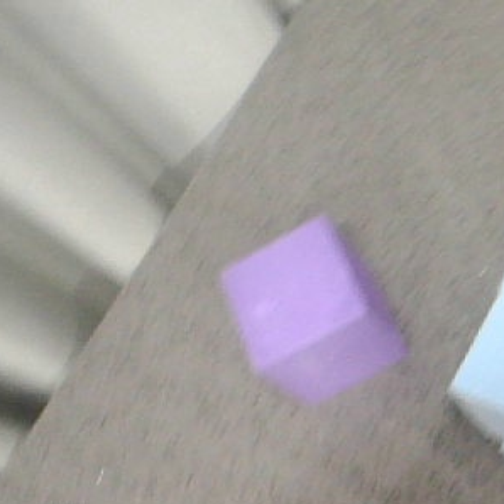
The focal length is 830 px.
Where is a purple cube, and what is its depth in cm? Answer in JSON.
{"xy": [318, 330], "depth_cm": 36.6}
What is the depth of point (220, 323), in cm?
45.9
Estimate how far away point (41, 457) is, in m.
0.47
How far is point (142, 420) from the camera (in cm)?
45.5
